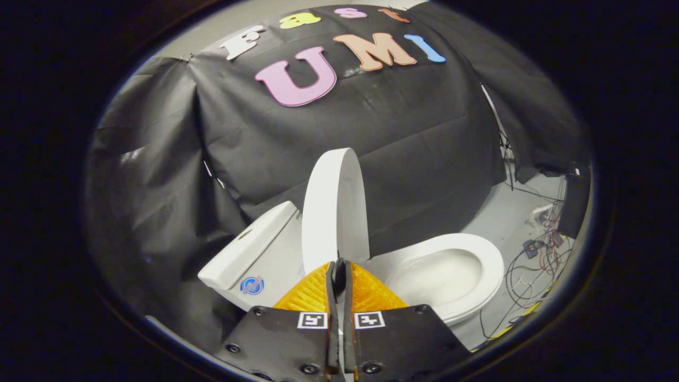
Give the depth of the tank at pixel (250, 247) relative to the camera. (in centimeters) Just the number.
28.7

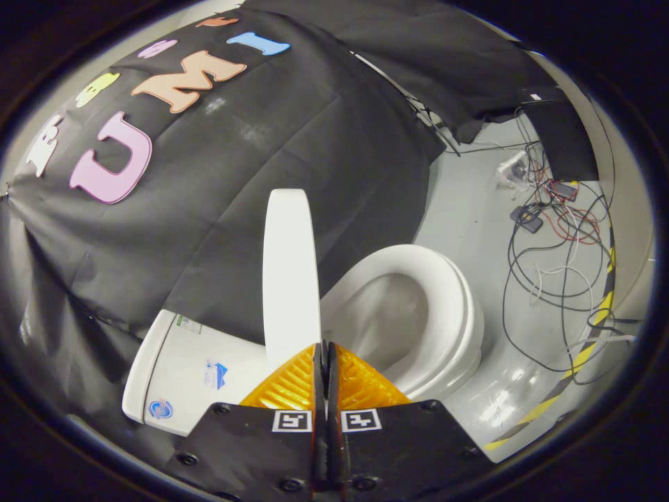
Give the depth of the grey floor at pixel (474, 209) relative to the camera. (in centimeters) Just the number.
76.6

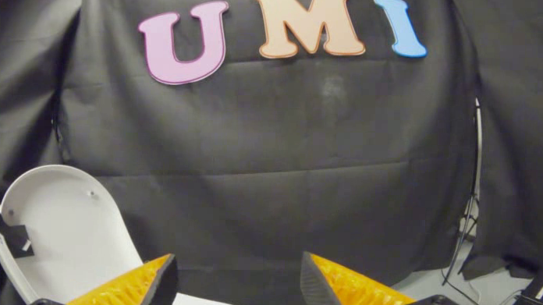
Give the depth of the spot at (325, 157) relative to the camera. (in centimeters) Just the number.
71.7

